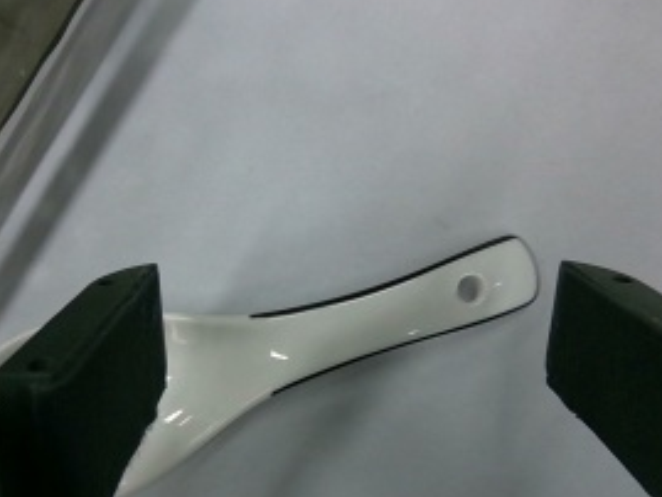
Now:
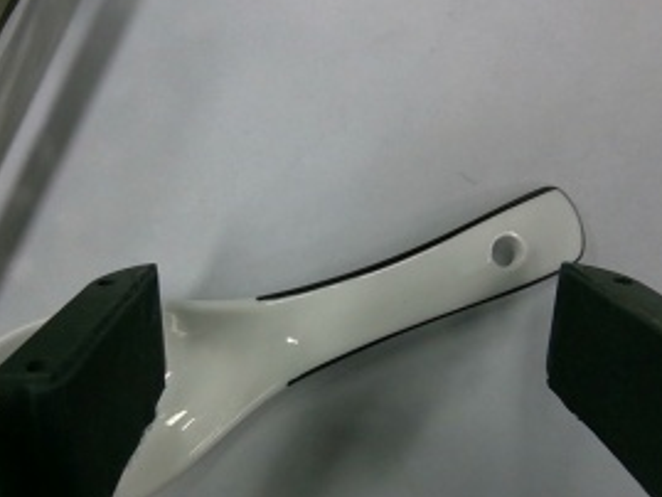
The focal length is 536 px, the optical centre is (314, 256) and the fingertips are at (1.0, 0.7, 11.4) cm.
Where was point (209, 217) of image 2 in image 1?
[212, 241]
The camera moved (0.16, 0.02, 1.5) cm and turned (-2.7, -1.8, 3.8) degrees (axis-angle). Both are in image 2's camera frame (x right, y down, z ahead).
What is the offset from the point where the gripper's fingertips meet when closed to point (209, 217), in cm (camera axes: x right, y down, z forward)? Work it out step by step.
In image 1: (212, 241)
Lens distortion: small
With the camera's turn undone = (212, 241) rotated by (2.7, 1.8, -3.8) degrees = (228, 222)
Shift in x = 228 - 209 = 19 px
Pixels from centre = 228 - 314 = -86 px
Depth = (focal length * move right - pixels from centre * move ahead) / shift = (536 * 0.16 - (-86) * 1.5) / 19 = (85.76 - (-129)) / 19 = 214.76 / 19 = 11.3 cm
Right of the camera = (x - centre x) * depth / focal length = (209 - 314) * 11.3 / 536 = -2.2 cm
Down from the camera = (y - centre y) * depth / focal length = (217 - 256) * 11.3 / 536 = -0.8 cm
From the fingertips = (right, down, depth) - fingertips = (-2.2, -0.8, 11.3) - (1.0, 0.7, 11.4) = (-3.2, -1.5, -0.1) cm
Between the fingers? maybe
